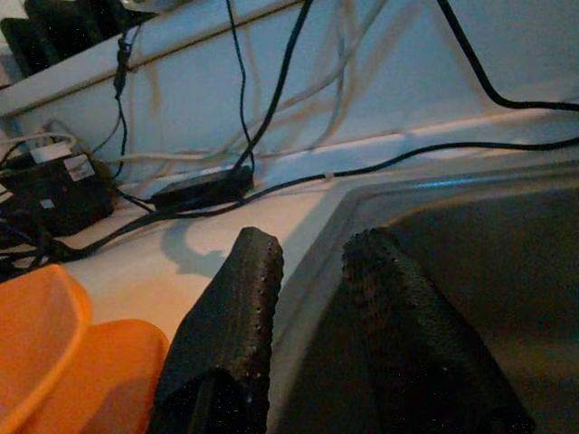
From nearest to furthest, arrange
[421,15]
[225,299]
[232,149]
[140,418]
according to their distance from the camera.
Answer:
[225,299]
[140,418]
[421,15]
[232,149]

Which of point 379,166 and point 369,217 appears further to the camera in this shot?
point 379,166

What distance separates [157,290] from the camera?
0.987 feet

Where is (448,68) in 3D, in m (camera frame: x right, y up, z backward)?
(0.162, 0.148, -0.363)

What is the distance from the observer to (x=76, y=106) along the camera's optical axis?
58.7 cm

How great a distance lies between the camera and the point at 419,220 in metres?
0.32

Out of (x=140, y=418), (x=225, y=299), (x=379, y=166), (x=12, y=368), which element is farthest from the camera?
(x=379, y=166)

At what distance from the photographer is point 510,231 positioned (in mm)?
307

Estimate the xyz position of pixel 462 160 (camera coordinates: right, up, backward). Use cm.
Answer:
(18.0, 5.5, -37.1)

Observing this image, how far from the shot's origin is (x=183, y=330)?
70mm

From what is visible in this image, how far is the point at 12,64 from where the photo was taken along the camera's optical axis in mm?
696

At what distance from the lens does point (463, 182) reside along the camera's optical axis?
0.33 metres

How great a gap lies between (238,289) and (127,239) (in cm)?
42.3

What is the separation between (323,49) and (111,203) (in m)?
0.42

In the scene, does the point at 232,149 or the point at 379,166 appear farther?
the point at 232,149

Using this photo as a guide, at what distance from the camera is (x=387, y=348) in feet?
0.23

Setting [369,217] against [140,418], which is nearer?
[140,418]

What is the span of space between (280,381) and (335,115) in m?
0.33

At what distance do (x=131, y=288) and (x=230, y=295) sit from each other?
28.1cm

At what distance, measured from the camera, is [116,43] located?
1.555ft

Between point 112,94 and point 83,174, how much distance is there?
0.13 m

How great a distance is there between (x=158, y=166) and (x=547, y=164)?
0.50 metres

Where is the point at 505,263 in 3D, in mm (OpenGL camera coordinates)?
(191, -44, -317)
